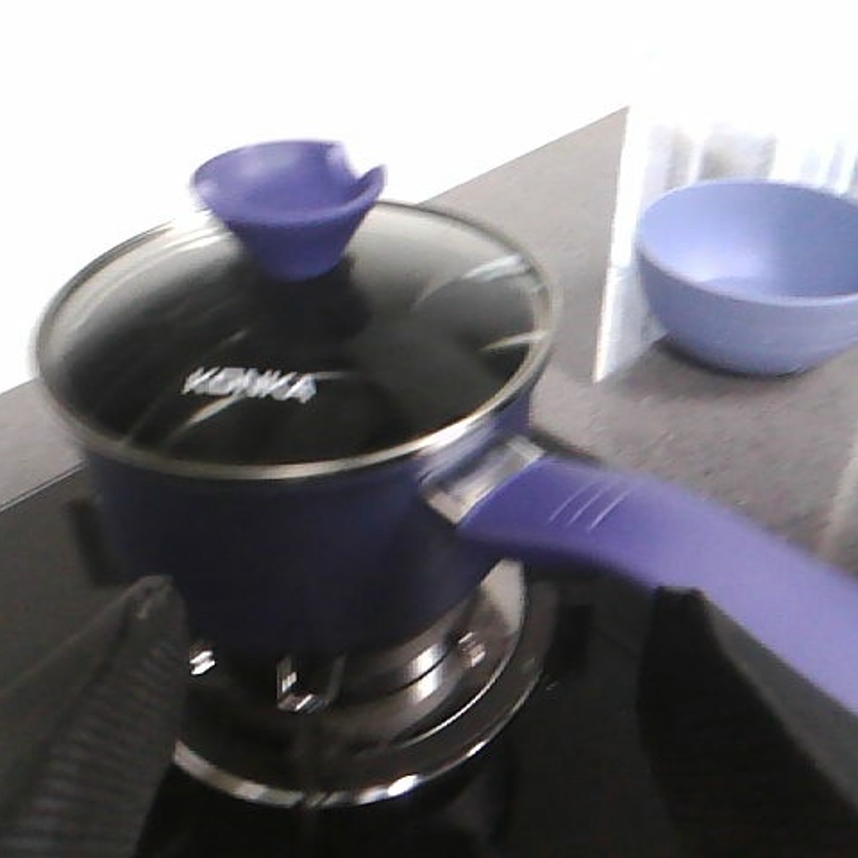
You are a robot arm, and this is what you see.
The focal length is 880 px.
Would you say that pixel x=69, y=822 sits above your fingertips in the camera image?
No

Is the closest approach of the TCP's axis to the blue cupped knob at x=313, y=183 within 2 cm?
No

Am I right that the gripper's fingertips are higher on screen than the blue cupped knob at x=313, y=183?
No

